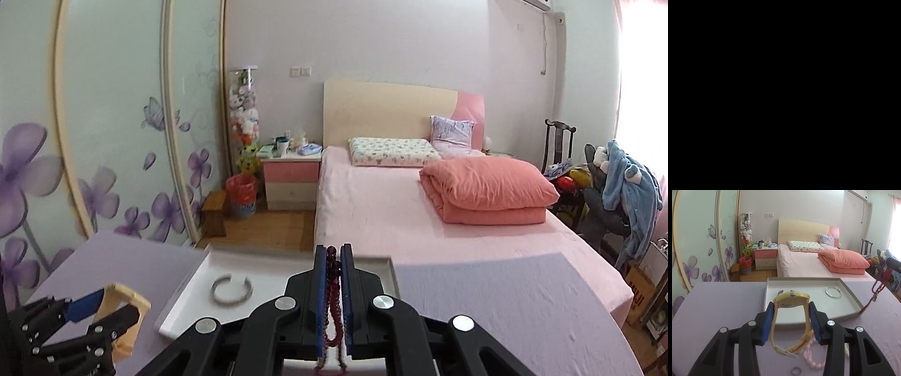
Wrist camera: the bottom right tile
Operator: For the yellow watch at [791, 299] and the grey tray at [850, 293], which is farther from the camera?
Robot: The grey tray, by depth.
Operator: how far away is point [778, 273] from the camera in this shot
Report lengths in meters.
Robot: Depth: 1.574 meters.
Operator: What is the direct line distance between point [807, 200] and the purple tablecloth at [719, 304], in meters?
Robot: Straight line: 2.331 meters.
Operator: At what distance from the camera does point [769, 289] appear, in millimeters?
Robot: Approximately 378 millimeters.
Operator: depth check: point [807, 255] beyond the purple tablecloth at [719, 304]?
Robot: yep
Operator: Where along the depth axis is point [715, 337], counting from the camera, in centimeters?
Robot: The depth is 5.2 centimeters.
